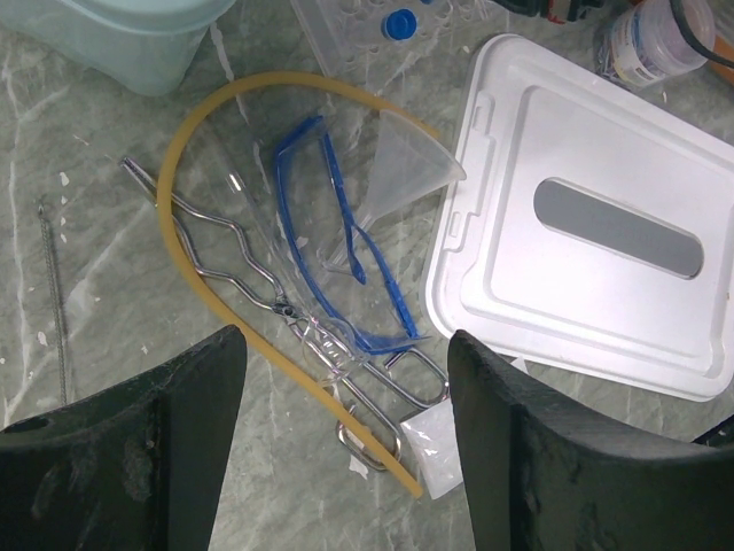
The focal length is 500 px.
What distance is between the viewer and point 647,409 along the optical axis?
1.281 feet

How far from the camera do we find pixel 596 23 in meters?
0.378

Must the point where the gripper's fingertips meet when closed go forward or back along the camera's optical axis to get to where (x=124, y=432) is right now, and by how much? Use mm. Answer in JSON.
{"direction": "back", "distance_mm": 75}

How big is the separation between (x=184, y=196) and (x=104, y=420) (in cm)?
21.7

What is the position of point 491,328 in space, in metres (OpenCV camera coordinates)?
(0.082, 0.035, 0.327)

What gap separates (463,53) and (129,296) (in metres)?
0.264

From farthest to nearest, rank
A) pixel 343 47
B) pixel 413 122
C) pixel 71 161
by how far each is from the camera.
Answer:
1. pixel 413 122
2. pixel 343 47
3. pixel 71 161

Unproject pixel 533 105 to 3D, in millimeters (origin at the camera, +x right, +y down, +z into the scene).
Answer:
(115, -117, 341)

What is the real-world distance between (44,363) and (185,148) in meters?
0.134

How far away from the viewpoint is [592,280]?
1.165 ft

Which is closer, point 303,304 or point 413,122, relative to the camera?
point 303,304

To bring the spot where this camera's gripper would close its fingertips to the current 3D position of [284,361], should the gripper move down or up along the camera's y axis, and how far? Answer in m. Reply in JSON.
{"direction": "down", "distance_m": 0.031}

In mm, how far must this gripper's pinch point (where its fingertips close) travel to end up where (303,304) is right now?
150

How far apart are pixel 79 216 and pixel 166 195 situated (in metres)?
0.046

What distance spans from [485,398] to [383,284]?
213 mm

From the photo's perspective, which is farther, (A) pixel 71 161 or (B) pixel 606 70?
(B) pixel 606 70

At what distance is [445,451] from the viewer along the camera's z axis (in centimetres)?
32.4

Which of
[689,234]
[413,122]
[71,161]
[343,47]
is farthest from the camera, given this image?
[689,234]

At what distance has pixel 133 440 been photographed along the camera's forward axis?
7.8 cm

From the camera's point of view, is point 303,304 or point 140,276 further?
point 303,304

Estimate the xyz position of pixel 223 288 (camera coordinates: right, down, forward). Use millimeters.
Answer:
(-82, 7, 280)

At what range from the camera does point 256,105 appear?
0.289 meters

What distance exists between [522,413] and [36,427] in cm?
7.8

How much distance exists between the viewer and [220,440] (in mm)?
124

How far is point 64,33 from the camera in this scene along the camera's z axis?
0.213m

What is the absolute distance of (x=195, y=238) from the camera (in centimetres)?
27.6

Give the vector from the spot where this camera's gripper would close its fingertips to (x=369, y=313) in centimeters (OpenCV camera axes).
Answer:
(0.8, 0.6, 16.2)
